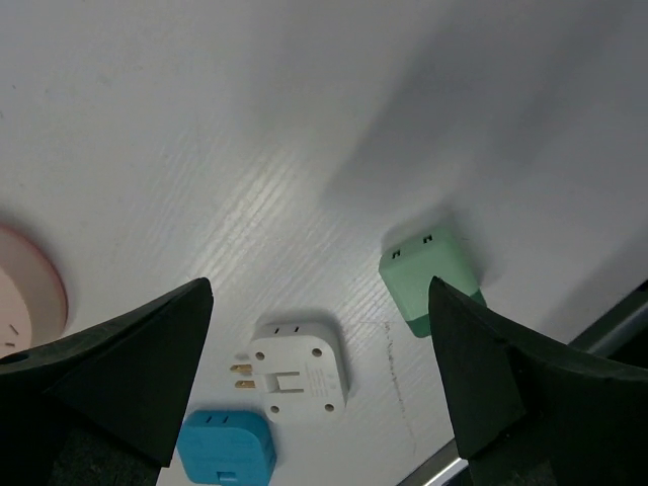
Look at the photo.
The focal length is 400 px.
- If a sheet were pulled sideways across the picture so it covered the pink round socket before the plug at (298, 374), which side would it come from, left or right?
A. right
B. left
- B
- If this photo were flipped left-to-right, would the pink round socket appear to the left or right of the plug?
A. right
B. left
- A
